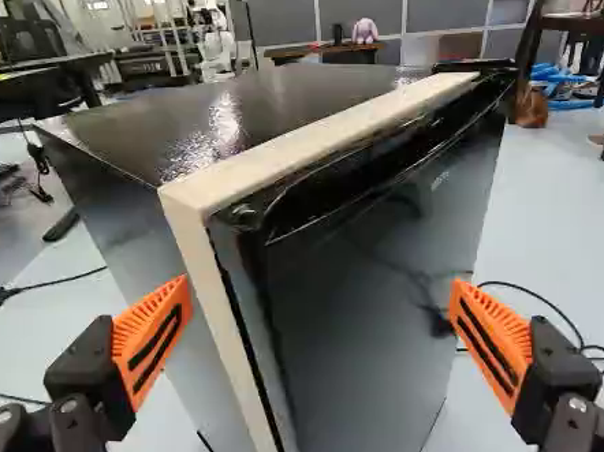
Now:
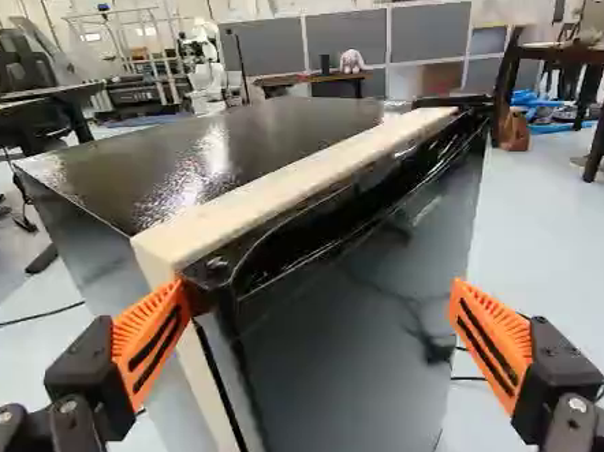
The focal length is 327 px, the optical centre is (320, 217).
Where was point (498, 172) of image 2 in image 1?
[514, 148]
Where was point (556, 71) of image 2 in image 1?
[580, 44]
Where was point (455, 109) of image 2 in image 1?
[476, 75]
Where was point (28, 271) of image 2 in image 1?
[45, 238]
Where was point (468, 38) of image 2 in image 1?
[488, 7]
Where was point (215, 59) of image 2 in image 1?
[224, 27]
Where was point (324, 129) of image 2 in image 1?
[342, 92]
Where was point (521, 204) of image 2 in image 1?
[535, 182]
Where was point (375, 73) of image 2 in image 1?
[389, 43]
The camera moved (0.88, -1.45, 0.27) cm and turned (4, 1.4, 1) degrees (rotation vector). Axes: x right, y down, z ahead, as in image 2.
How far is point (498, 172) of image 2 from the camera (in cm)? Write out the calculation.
In image 1: (514, 148)
Lens distortion: small
Corrected for the turn = (514, 148) rotated by (-4, -1.4, -1) degrees = (500, 169)
Shift in y = 169 - 172 = -3 px, too small to triangulate
Estimated depth ≈ 234.7 cm
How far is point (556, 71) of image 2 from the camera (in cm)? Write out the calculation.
In image 1: (580, 44)
Lens distortion: small
Corrected for the turn = (580, 44) rotated by (-4, -1.4, -1) degrees = (556, 71)
Shift in x = 556 - 556 = 0 px, too small to triangulate
Estimated depth ≈ 369.5 cm
